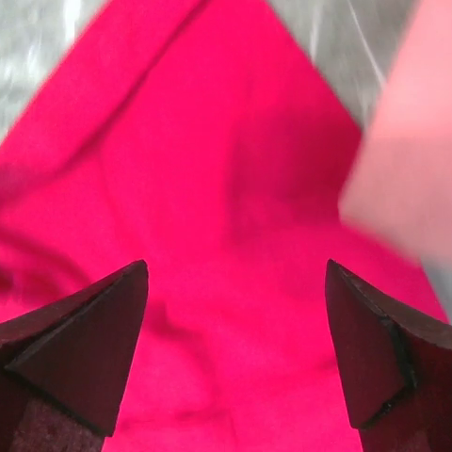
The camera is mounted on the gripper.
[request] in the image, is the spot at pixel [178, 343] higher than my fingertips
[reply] no
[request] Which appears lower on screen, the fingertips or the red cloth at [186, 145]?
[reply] the fingertips
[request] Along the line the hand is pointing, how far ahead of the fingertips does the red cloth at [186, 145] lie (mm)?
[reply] 63 mm
